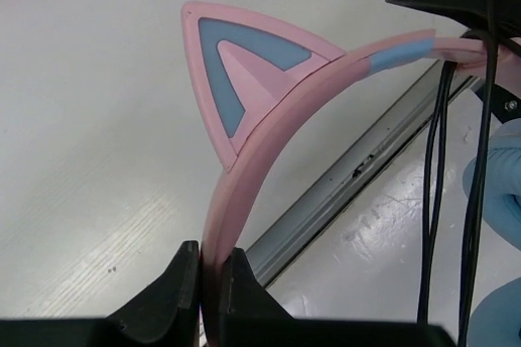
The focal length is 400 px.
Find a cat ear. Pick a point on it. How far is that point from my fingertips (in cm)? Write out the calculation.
Where the fingertips would meet: at (215, 252), depth ≈ 14.9 cm
Cat ear: at (248, 58), depth ≈ 12.0 cm
Ahead = object depth − fingertip depth = 12.0 − 14.9 = -2.9 cm
Right of the fingertips ≈ 1.1 cm
Down from the fingertips ≈ -6.2 cm
Total distance = √(ahead² + right² + down²) = √((-2.9)² + 1.1² + (-6.2)²) = 6.9 cm
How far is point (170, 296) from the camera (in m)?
0.092
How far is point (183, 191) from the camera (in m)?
0.417
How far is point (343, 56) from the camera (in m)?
0.121
